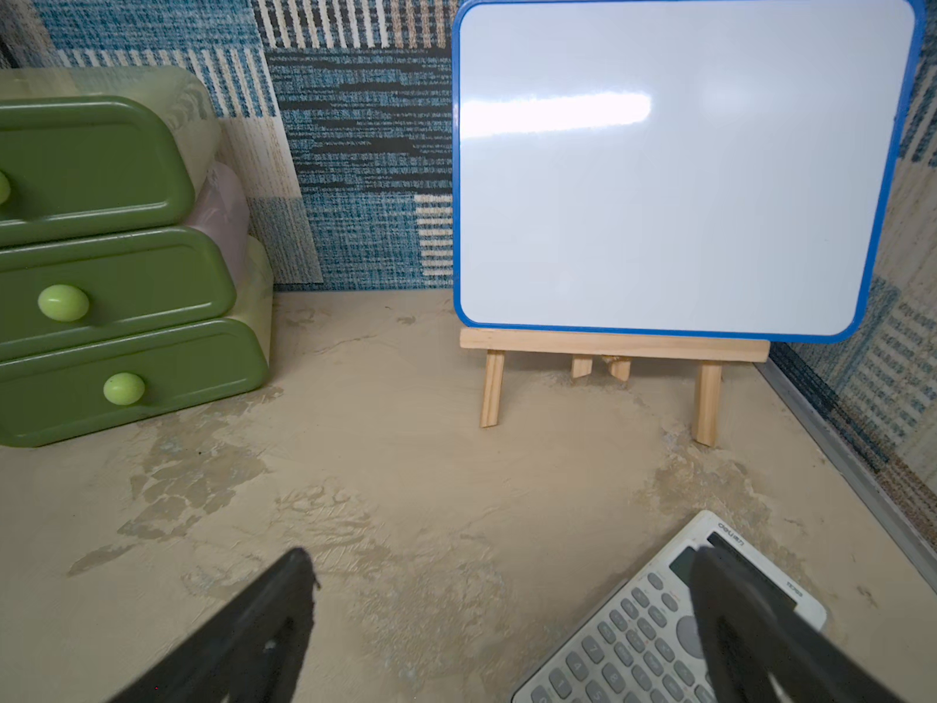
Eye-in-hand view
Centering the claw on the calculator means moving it 66 millimeters to the right and 137 millimeters down.
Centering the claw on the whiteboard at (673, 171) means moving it 115 millimeters to the right and 68 millimeters up.
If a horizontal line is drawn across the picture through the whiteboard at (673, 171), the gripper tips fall below it.
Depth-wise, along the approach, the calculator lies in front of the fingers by 62 millimeters.
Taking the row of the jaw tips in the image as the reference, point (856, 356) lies above it.
